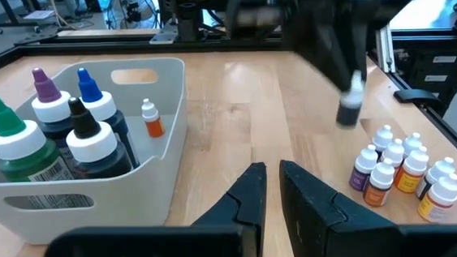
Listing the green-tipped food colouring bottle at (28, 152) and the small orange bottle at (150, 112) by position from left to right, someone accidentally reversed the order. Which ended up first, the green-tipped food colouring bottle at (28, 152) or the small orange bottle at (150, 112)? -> the small orange bottle
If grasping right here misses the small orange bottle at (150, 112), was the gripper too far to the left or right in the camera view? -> right
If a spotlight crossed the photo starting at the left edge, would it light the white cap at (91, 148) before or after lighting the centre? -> before
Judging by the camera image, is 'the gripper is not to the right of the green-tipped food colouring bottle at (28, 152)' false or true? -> false
